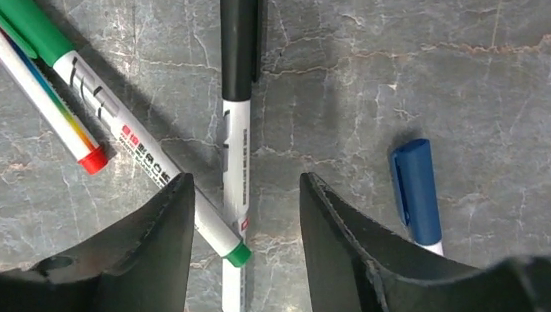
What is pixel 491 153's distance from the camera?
0.17 m

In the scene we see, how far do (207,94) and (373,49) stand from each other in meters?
0.06

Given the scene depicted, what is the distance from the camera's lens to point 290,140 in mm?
168

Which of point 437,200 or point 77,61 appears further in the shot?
point 437,200

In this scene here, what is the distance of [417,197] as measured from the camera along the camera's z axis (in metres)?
0.17

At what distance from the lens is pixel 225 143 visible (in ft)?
0.52

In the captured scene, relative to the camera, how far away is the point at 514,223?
0.18 m

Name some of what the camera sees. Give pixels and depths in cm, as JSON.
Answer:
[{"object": "black marker", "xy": [238, 140], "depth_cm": 15.8}, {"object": "blue marker", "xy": [416, 192], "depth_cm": 16.5}, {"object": "green marker", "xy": [99, 106], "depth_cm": 14.8}, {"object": "red marker", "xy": [1, 41], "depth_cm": 14.5}]

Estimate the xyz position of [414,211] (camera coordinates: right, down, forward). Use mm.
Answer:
(53, 21, 169)

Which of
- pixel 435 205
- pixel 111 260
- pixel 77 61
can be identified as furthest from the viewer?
pixel 435 205

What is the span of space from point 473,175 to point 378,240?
0.336 ft

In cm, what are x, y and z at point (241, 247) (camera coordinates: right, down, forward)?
(-1.3, 3.4, 16.4)

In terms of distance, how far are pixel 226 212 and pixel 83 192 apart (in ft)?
0.20

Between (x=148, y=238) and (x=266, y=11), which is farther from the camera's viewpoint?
(x=266, y=11)

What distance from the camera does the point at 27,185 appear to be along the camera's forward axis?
17.4 centimetres

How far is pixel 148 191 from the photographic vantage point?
0.17 metres

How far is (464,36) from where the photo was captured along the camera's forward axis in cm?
15.6

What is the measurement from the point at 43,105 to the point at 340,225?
119mm
